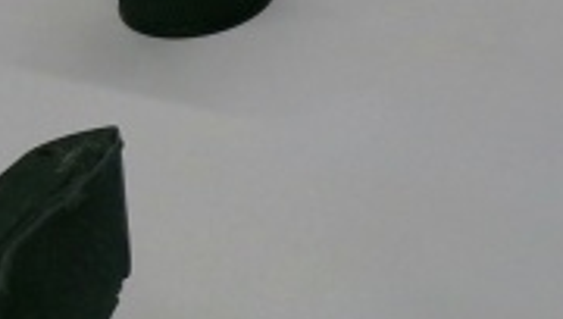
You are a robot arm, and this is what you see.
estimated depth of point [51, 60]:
33.5 centimeters
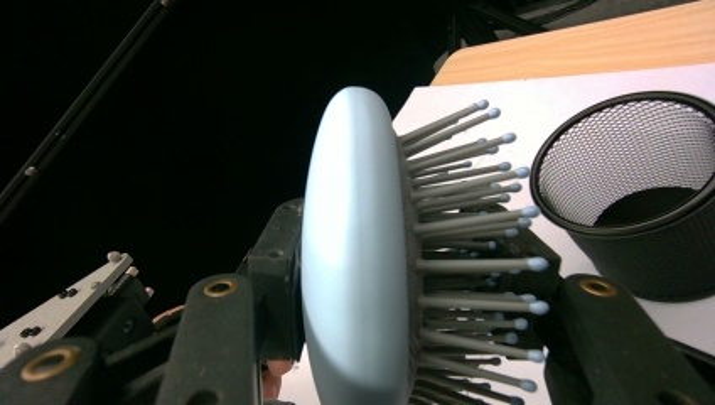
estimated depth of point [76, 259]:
93.0 centimeters
